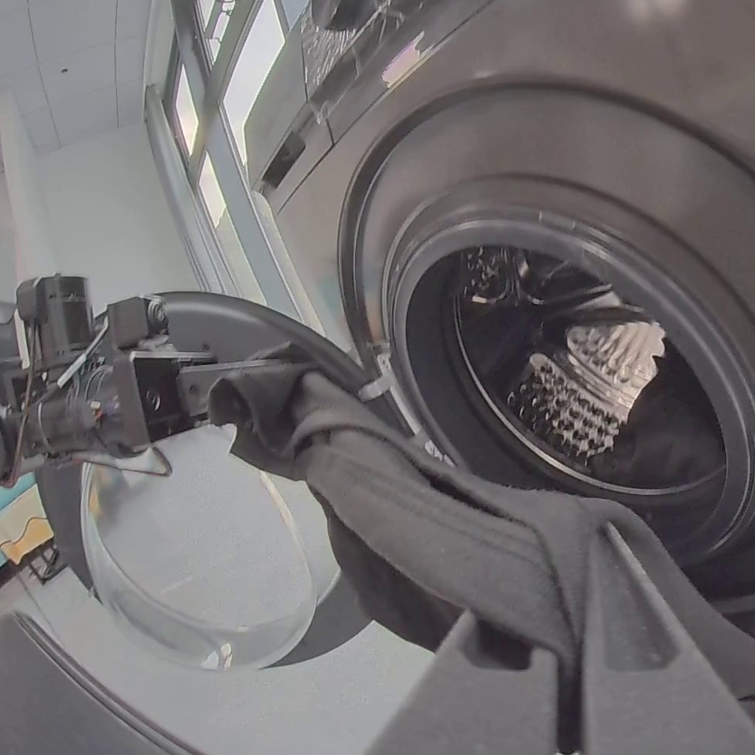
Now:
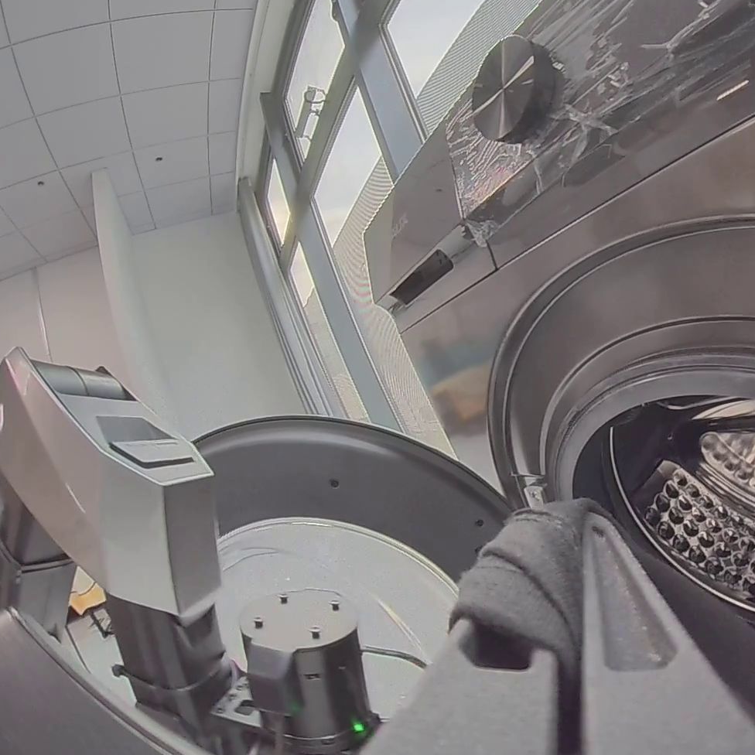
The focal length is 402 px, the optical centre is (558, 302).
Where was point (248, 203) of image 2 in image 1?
[156, 112]
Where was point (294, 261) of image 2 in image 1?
[202, 175]
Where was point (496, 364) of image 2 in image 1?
[340, 236]
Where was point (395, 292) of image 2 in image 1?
[266, 176]
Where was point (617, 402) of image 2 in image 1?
[424, 259]
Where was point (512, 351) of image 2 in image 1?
[351, 221]
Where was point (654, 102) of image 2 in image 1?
out of view
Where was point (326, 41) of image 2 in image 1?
out of view
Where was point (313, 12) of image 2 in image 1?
out of view
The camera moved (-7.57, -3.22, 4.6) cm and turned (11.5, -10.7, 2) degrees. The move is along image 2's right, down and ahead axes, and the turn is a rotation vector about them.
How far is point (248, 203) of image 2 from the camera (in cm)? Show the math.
Match in image 1: (156, 112)
Lens distortion: too large to triangulate
Depth ≈ 301.9 cm
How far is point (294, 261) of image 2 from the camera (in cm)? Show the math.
Match in image 1: (202, 175)
Lens distortion: too large to triangulate
Depth ≈ 293.1 cm
